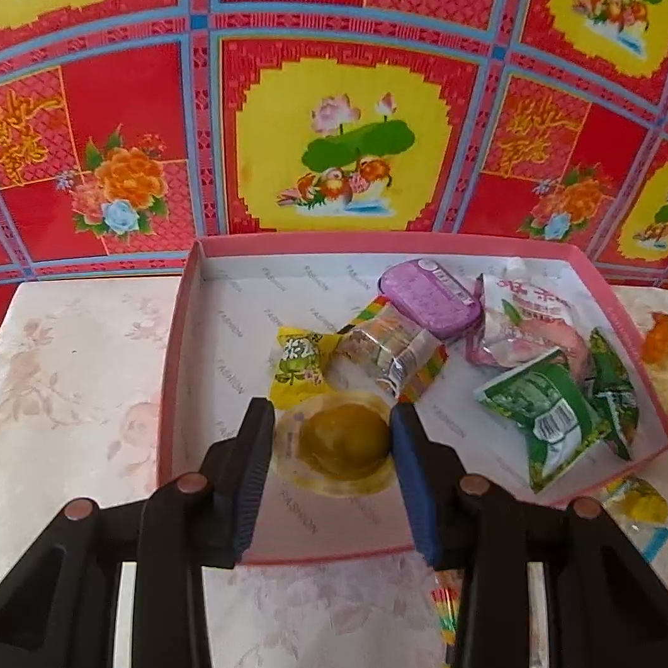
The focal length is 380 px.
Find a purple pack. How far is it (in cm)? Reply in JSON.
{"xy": [430, 297], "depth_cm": 21.8}
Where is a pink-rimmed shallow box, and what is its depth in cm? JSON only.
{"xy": [181, 322], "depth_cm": 18.1}
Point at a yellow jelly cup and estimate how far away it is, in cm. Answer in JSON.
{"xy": [342, 442], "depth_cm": 11.5}
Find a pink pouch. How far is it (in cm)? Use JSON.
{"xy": [527, 328], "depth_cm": 19.5}
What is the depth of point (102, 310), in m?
0.210
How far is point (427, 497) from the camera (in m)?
0.076
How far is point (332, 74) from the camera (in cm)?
16.0
